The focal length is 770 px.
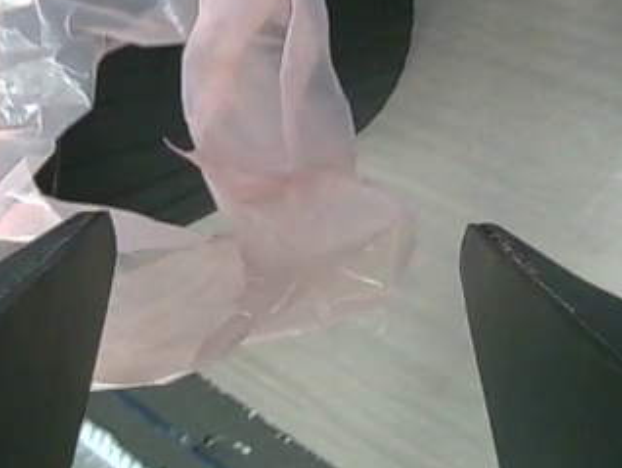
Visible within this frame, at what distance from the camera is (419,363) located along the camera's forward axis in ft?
1.498

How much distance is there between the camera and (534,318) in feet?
0.359

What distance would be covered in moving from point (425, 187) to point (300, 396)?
17.3cm

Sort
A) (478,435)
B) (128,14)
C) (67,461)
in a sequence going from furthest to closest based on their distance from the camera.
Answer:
(478,435) > (128,14) > (67,461)

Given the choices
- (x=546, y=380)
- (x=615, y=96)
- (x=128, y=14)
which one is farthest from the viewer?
(x=615, y=96)

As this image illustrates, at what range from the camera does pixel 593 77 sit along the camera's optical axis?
1.181 feet

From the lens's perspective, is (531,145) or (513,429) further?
(531,145)

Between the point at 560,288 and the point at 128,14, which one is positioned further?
the point at 128,14

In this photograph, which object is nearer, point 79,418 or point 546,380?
point 546,380

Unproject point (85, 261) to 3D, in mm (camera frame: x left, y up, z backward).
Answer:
(39, -5, -133)

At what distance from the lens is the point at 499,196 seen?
402 millimetres

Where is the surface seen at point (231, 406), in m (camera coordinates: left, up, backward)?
(0.055, -0.118, -0.548)

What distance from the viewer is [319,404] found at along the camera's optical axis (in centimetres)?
50.6

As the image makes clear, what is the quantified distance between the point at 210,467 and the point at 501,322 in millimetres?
484

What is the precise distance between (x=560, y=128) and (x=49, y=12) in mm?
272

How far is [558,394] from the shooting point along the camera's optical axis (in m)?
0.101

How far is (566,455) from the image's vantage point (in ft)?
0.327

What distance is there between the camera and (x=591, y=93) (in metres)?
0.363

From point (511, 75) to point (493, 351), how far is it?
0.276 metres

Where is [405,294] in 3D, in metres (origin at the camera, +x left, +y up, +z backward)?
(-0.054, -0.034, -0.449)

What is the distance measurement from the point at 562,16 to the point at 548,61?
23mm

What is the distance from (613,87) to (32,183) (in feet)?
0.910

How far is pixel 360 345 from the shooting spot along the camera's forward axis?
1.561 ft
